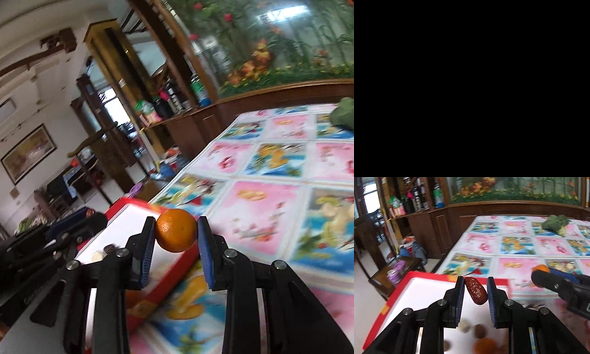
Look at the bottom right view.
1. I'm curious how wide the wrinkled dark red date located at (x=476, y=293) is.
0.6 inches
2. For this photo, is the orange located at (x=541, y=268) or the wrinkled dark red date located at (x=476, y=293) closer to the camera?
The wrinkled dark red date
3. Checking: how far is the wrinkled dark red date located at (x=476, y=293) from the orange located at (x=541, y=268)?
3.7 inches
